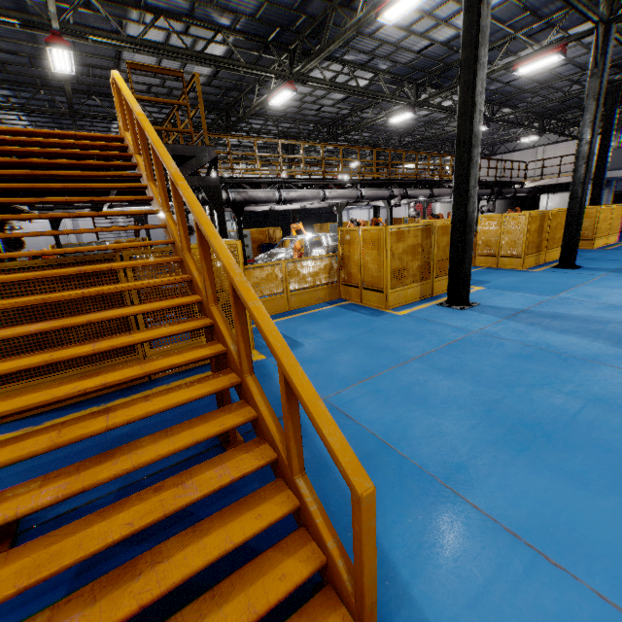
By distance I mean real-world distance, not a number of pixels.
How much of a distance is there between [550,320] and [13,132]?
1071 centimetres

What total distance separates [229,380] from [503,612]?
2490 mm

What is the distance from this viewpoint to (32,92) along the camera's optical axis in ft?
47.5

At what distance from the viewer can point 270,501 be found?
2.23 m

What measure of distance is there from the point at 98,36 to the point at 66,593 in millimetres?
12923

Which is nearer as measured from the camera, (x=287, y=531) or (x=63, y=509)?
(x=287, y=531)

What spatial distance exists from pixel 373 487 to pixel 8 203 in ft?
16.2

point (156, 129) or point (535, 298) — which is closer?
point (156, 129)

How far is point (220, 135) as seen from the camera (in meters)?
10.5

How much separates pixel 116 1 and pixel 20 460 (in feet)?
42.4

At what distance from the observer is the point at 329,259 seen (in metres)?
9.72

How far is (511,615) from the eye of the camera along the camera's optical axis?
199 cm

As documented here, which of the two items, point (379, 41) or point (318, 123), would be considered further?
point (318, 123)

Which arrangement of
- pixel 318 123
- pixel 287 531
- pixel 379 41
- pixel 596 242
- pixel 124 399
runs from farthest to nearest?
pixel 318 123, pixel 596 242, pixel 379 41, pixel 124 399, pixel 287 531

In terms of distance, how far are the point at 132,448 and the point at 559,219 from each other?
17.7 meters

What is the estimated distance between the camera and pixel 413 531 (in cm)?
256

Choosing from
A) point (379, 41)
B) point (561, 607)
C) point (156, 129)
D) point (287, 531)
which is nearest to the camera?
point (561, 607)

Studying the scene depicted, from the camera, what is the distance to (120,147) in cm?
536

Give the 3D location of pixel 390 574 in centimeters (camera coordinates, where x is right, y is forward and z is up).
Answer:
(58, 226, -192)

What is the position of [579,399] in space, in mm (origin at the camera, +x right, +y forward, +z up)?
(3551, 4109, -1175)

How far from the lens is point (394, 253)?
839cm

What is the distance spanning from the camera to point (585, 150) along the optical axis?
1124cm

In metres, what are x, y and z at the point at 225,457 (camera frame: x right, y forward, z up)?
(-0.66, 2.41, -1.13)
